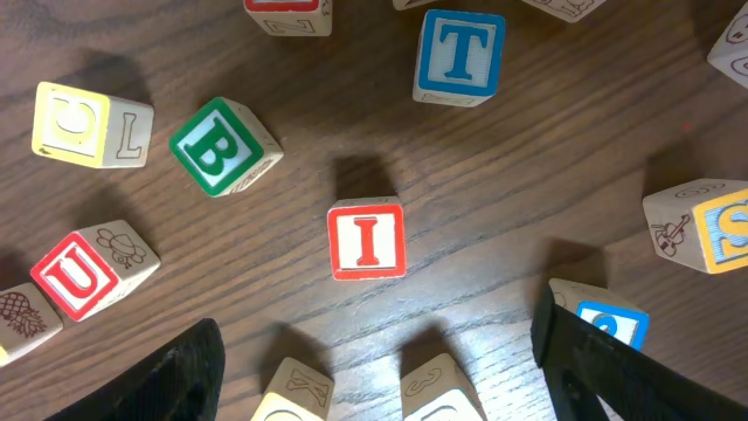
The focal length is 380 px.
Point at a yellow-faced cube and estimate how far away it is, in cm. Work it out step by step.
Position in the image: (91, 126)
Edges: (83, 165), (98, 93)
Span in the image = sqrt((98 - 83)^2 + (165 - 93)^2) = 74 px
Real span: about 3.0 cm
Distance = focal length * real span / span in the image = 380 * 3.0 / 74 = 15.4 cm
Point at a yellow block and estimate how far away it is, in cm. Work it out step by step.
Position in the image: (71, 112)
Edges: (64, 160), (75, 87)
Span in the image = sqrt((75 - 64)^2 + (160 - 87)^2) = 74 px
Real span: about 3.0 cm
Distance = focal length * real span / span in the image = 380 * 3.0 / 74 = 15.4 cm
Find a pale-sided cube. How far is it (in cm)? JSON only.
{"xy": [95, 268], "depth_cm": 16.0}
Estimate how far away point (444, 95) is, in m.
0.15
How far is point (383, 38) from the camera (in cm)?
17.1
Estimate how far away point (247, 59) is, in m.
0.17
